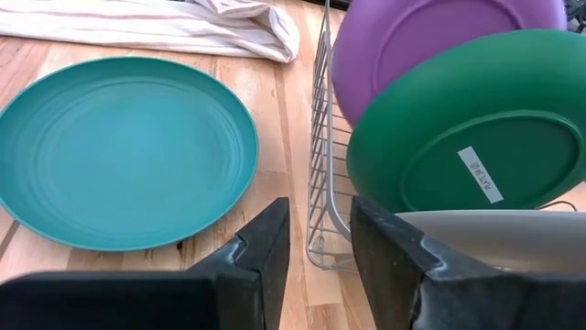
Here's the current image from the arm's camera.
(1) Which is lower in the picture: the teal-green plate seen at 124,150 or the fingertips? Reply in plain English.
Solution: In the picture, the fingertips appear lower than the teal-green plate seen at 124,150.
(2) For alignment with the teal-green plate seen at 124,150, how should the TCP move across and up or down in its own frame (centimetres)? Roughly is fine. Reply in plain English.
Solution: Shift 20 centimetres left and 4 centimetres down.
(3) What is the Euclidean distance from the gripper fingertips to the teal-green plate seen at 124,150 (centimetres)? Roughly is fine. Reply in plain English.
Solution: roughly 30 centimetres
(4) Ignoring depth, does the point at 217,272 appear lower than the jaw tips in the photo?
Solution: Yes.
